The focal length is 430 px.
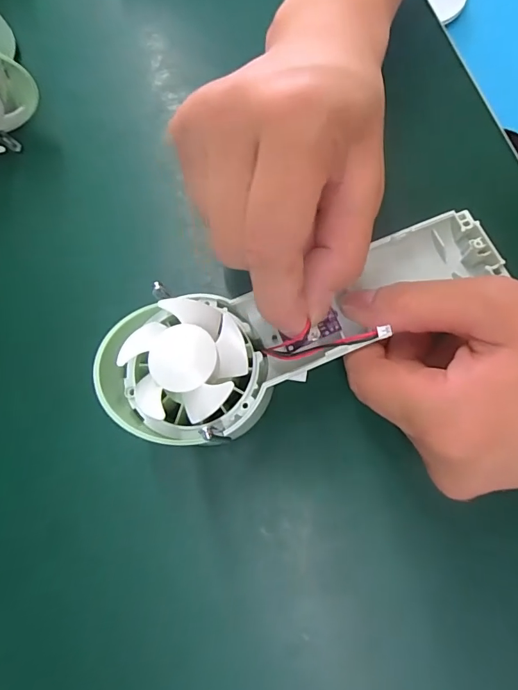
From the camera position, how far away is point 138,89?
0.265 m

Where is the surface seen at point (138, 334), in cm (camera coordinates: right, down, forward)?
(-4.7, -0.5, 17.7)

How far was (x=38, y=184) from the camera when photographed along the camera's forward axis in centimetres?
26.8

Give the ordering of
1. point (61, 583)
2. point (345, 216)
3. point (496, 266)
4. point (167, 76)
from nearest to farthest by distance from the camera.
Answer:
point (345, 216) < point (496, 266) < point (61, 583) < point (167, 76)

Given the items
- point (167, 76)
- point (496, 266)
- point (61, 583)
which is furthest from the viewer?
point (167, 76)

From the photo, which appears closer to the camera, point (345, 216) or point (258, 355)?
point (345, 216)

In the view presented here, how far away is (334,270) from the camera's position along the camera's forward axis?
0.158m

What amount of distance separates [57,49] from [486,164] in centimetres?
28.5

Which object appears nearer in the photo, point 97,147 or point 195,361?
point 195,361

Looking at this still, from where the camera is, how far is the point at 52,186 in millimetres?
270

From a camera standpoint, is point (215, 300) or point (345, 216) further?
point (215, 300)

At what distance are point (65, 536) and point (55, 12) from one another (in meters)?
0.328

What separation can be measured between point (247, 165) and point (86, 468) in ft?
0.610

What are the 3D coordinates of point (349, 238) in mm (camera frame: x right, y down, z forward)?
(34, -41, 158)

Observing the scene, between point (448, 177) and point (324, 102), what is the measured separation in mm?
163

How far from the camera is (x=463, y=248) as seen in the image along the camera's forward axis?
19.5cm

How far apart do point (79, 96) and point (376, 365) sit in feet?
0.805

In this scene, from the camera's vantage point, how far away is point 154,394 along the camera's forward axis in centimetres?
16.9

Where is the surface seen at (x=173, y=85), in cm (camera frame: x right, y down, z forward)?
(-5.4, -16.5, 26.4)

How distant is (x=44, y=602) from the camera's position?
0.703 feet

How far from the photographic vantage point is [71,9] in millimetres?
290

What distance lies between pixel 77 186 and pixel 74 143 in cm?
2.6

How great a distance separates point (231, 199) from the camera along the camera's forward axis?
138mm
